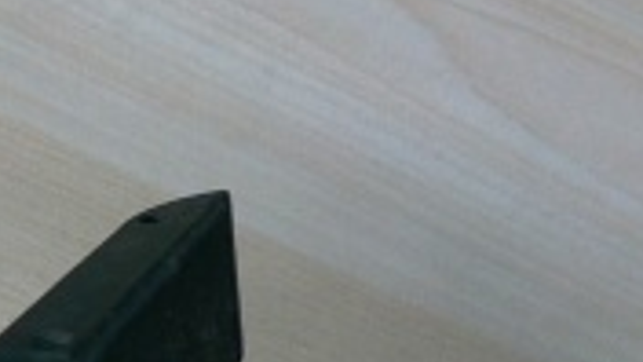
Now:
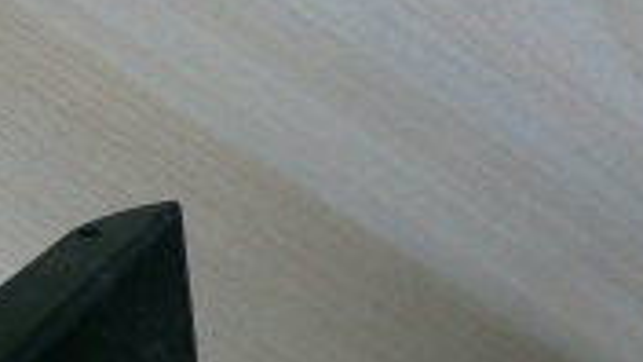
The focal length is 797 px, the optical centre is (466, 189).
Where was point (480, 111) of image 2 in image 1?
[353, 134]
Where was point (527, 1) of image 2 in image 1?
[382, 45]
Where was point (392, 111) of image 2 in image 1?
[281, 142]
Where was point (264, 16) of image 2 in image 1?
[169, 79]
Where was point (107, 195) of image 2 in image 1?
[50, 236]
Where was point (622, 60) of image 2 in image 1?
[463, 81]
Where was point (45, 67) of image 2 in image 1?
out of view
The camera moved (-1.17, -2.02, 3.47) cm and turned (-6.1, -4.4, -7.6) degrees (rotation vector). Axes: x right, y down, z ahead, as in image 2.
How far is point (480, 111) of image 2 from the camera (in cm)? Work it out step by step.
In image 1: (353, 134)
Lens distortion: small
With the camera's turn undone = (353, 134) rotated by (6.1, 4.4, 7.6) degrees = (428, 38)
Shift in y = 38 - 111 = -73 px
Pixels from centre = 38 - 189 = -151 px
Depth = (focal length × move down - pixels from centre × move ahead) / shift = (797 × (-2.02) - (-151) × 3.47) / (-73) = (-1609.94 - (-523.97)) / (-73) = -1085.97 / (-73) = 14.9 cm
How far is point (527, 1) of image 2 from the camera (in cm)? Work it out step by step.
In image 1: (382, 45)
Lens distortion: small
With the camera's turn undone = (382, 45) rotated by (6.1, 4.4, 7.6) degrees = (468, -50)
Shift in x = 468 - 527 = -59 px
Pixels from centre = 468 - 466 = 2 px
Depth = (focal length × move right - pixels from centre × move ahead) / shift = (797 × (-1.17) - 2 × 3.47) / (-59) = (-932.49 - 6.94) / (-59) = -939.43 / (-59) = 15.9 cm
